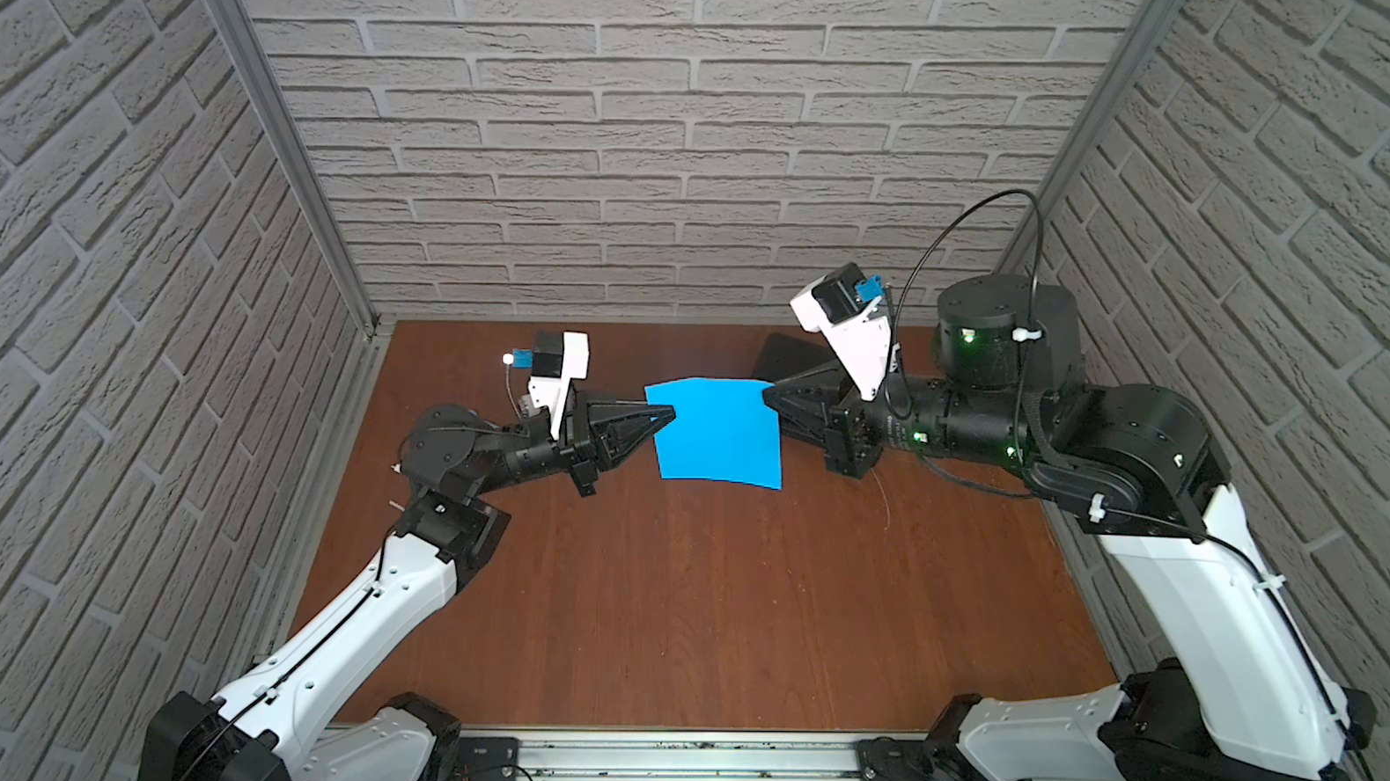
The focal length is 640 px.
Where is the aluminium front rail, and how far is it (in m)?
(566, 774), 0.771 m
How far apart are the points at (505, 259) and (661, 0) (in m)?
0.506
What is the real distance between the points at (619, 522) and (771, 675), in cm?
29.8
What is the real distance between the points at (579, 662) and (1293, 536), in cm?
80.2
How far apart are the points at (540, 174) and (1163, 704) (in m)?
0.965
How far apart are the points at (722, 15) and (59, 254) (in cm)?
78.7
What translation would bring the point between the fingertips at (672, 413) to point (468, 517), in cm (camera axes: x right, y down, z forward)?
-18.3, 9.3, -1.4
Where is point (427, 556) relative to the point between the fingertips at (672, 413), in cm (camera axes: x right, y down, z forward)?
-20.7, 11.7, -5.4
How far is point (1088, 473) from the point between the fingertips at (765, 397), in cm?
24.5
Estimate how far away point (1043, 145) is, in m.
0.985
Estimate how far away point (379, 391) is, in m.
1.134
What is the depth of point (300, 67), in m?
0.899
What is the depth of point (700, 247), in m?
1.145
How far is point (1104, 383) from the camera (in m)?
0.918
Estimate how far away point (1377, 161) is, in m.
0.576
